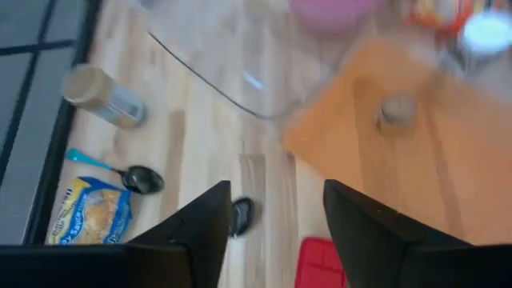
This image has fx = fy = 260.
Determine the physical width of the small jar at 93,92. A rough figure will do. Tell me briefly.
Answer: 6 cm or so.
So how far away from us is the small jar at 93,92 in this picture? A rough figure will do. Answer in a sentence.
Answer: The camera is 34 cm from the small jar at 93,92.
